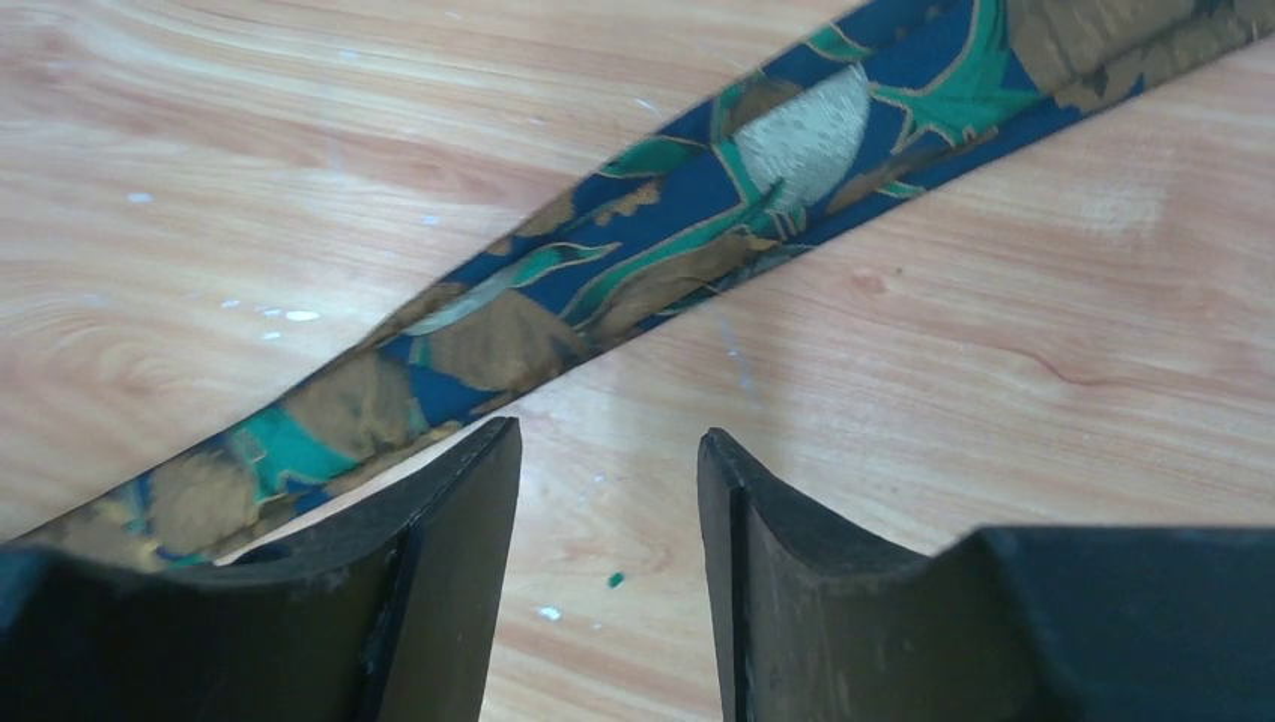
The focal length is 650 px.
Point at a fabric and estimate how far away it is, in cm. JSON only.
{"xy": [926, 83], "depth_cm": 17.1}
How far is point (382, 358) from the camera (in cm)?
20.5
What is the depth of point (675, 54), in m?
0.18
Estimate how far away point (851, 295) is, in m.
0.18
